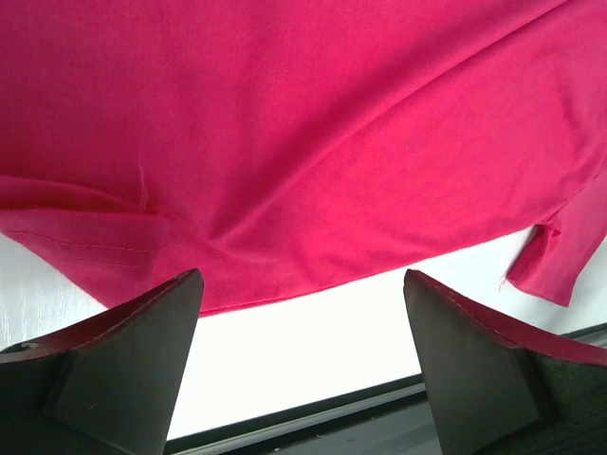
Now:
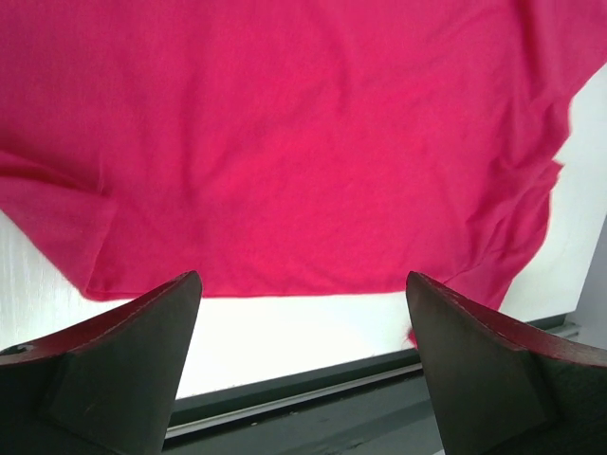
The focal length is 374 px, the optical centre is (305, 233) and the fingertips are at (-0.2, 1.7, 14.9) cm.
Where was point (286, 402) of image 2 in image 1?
[313, 420]
